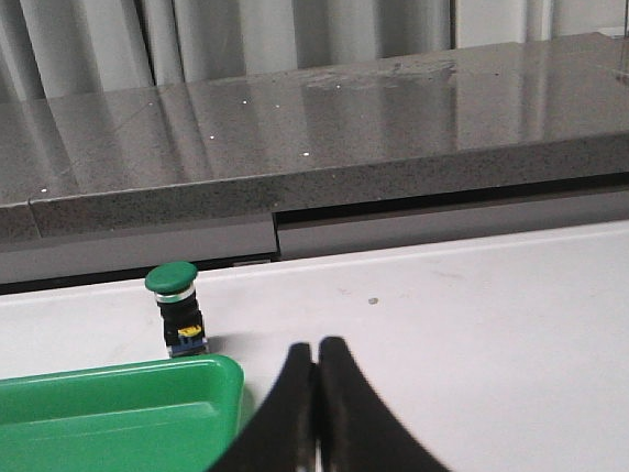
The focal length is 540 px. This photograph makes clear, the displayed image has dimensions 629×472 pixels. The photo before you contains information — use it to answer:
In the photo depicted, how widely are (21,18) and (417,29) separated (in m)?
0.785

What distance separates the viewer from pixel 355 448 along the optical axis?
0.242ft

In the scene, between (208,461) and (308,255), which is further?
(308,255)

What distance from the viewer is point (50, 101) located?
1.063 meters

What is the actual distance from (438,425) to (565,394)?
87 mm

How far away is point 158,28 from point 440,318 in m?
0.877

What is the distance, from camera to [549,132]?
530 millimetres

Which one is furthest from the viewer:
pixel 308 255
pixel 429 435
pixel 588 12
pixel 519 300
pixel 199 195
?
pixel 588 12

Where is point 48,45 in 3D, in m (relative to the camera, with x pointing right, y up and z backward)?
(-0.527, 0.377, -1.079)

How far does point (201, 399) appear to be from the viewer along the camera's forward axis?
1.265 feet

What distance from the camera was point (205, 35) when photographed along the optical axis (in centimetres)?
108.7

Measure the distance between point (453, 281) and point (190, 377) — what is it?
24.5 cm

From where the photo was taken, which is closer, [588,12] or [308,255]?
[308,255]

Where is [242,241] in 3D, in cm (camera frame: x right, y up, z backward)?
(-7.5, -0.6, -56.0)

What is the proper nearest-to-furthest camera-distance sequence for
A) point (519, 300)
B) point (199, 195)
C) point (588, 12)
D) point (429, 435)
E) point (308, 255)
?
point (429, 435)
point (519, 300)
point (199, 195)
point (308, 255)
point (588, 12)

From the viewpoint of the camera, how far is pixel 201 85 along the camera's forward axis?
3.419 feet

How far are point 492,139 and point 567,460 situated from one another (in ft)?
1.036

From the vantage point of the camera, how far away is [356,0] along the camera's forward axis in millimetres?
1084

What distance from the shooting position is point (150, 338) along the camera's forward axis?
0.466m

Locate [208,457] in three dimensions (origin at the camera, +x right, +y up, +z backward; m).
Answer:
(-0.066, -0.138, -0.341)

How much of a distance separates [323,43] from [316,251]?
71.2 centimetres

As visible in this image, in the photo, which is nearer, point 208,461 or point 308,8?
point 208,461

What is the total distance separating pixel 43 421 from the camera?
385mm
